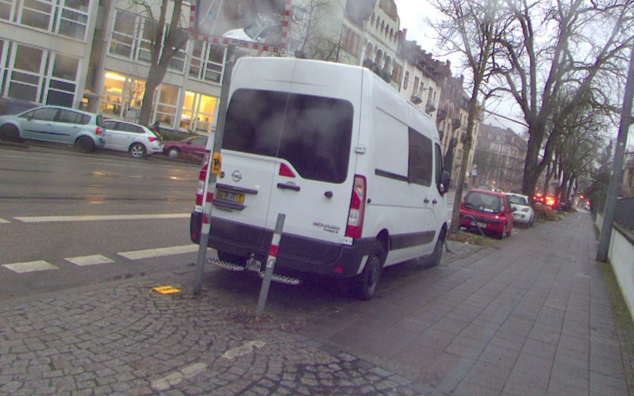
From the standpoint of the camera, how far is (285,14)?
4.91m

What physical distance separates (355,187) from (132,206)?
6014 millimetres

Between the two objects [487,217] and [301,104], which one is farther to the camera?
[487,217]

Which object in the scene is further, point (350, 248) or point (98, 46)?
point (98, 46)

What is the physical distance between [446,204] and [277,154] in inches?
181

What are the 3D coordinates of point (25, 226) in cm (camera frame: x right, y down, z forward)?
(-369, 34, 726)

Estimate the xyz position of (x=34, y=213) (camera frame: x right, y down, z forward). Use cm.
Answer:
(-397, 20, 802)

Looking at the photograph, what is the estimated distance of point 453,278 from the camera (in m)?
8.64

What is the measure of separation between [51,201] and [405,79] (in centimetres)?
7100

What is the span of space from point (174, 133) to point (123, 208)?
29.6 m

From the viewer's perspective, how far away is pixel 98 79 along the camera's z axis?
115 ft

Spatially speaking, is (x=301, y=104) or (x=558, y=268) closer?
(x=301, y=104)

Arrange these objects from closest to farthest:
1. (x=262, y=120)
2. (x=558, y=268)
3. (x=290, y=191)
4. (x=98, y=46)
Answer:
(x=262, y=120)
(x=290, y=191)
(x=558, y=268)
(x=98, y=46)

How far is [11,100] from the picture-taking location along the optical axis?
25.6m

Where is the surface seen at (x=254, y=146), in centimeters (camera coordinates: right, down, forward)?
(-64, -52, 580)

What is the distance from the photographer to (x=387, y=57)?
67277 mm

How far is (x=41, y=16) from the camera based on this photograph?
33.1 m

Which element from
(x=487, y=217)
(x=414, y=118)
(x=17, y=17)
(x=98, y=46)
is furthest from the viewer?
(x=98, y=46)

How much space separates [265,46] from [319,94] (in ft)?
3.36

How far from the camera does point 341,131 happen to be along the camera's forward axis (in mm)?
5602

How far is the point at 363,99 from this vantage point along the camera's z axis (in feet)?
18.6

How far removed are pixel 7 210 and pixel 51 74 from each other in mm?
24913

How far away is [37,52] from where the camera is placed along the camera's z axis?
3325 centimetres
